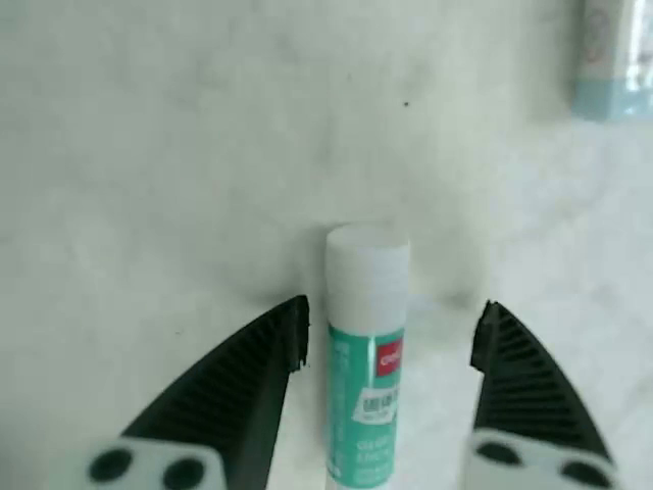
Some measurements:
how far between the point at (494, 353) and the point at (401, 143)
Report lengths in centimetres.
6
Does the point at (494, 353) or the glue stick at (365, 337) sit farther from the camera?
glue stick at (365, 337)
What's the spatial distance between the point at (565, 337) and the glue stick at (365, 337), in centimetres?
8
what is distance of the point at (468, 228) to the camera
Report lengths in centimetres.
14
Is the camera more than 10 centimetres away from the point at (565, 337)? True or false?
true
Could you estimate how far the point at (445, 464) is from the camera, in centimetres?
18
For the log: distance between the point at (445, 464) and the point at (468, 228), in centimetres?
10
